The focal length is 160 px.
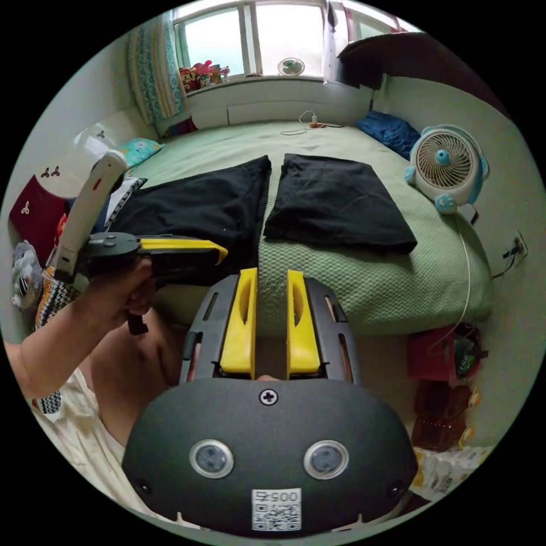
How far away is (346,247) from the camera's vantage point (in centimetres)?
23.4

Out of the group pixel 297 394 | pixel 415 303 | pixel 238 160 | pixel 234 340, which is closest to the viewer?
pixel 297 394

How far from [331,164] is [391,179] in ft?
0.65

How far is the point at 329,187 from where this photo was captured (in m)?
0.28

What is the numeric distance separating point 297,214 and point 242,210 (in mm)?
91

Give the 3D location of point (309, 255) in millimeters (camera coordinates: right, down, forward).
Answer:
(51, -29, 231)

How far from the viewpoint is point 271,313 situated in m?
0.22

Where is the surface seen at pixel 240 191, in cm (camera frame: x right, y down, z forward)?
(-7.2, -17.2, 29.6)

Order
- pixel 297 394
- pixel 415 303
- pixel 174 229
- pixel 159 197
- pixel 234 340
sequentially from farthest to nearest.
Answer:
pixel 159 197, pixel 174 229, pixel 415 303, pixel 234 340, pixel 297 394

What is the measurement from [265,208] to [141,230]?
30.7 cm

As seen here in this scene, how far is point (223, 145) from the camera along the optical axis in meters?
0.57

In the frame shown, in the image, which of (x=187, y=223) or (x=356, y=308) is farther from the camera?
(x=187, y=223)

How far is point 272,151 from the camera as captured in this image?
0.46 metres

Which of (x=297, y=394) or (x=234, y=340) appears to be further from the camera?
(x=234, y=340)

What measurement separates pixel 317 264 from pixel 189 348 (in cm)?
19.7

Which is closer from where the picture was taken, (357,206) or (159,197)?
(357,206)

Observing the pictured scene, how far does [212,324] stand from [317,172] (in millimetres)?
371

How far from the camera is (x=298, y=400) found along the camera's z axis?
0.140ft

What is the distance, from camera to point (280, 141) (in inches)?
21.01

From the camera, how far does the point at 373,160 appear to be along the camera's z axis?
42.6 centimetres

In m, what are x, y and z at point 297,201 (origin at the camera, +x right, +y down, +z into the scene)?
(0.037, -0.124, 0.249)

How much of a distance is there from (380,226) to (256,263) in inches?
8.55

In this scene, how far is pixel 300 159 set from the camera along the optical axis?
0.35m
